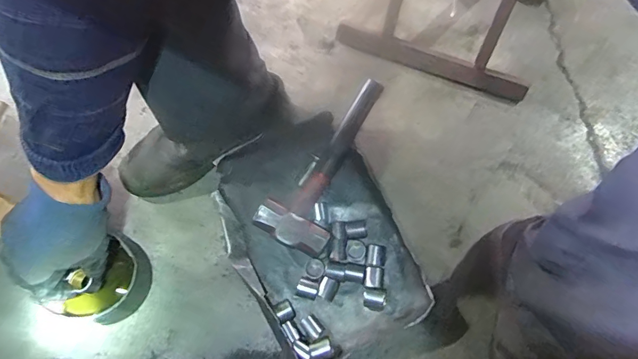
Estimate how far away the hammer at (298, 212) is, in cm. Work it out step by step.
Edge pixels: (382, 85), (260, 228)
True size across the view ≈ 26.7 cm
Apparent size = √((382 − 260)² + (228 − 85)²) = 188 px
Focal length ≈ 410 px
Distance from the camera = focal length × true size / apparent size = 410 × 26.7 / 188 = 58.2 cm
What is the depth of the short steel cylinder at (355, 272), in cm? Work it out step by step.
Edge pixels: (344, 271), (364, 271)
True size across the view ≈ 2.6 cm
Apparent size = 364 − 344 = 20 px
Distance from the camera = focal length × true size / apparent size = 410 × 2.6 / 20 = 53.3 cm
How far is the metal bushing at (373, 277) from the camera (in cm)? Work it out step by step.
Edge pixels: (373, 266), (373, 288)
True size across the view ≈ 2.9 cm
Apparent size = 288 − 266 = 22 px
Distance from the camera = focal length × true size / apparent size = 410 × 2.9 / 22 = 54.0 cm
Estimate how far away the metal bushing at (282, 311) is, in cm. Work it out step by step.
Edge pixels: (280, 302), (288, 320)
True size across the view ≈ 2.7 cm
Apparent size = √((288 − 280)² + (320 − 302)²) = 20 px
Distance from the camera = focal length × true size / apparent size = 410 × 2.7 / 20 = 55.4 cm
